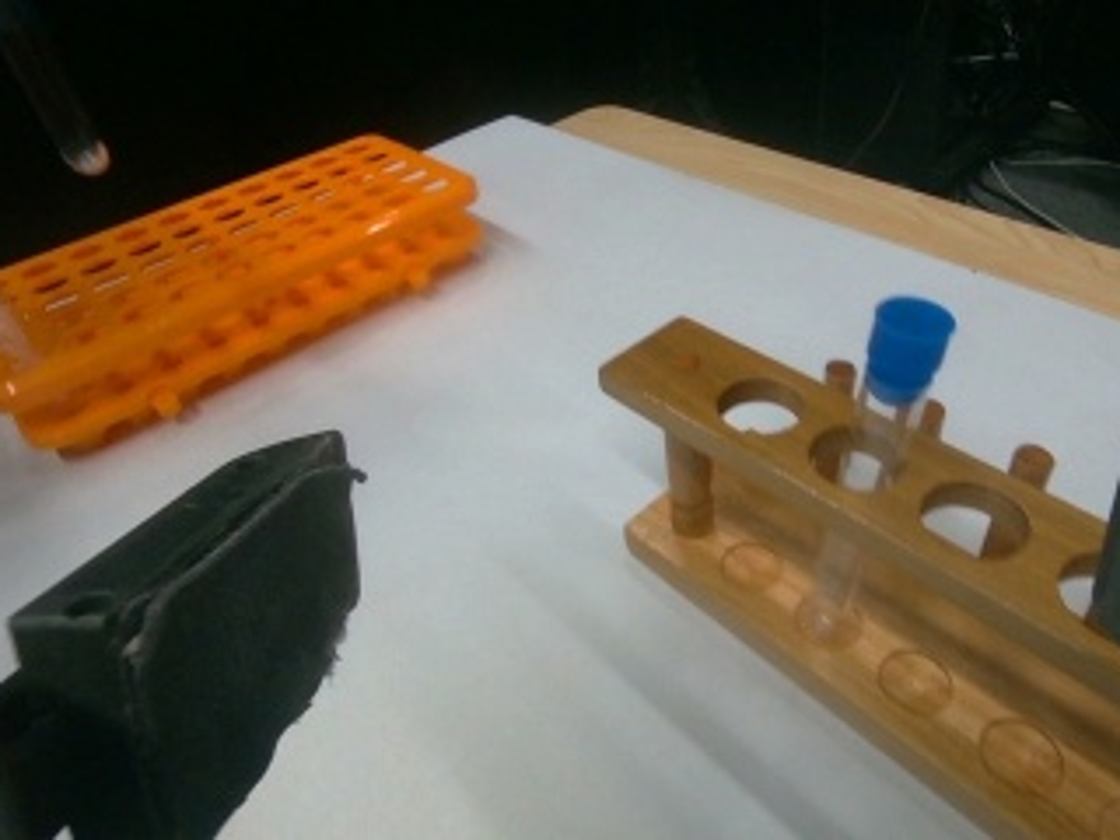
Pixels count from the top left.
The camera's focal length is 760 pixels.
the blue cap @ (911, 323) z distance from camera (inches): 6.0
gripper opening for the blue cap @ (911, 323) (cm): 1.4
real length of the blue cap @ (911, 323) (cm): 2.2
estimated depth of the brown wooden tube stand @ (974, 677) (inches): 8.3
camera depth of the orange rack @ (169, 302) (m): 0.345
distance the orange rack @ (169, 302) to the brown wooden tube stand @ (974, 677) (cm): 35.9
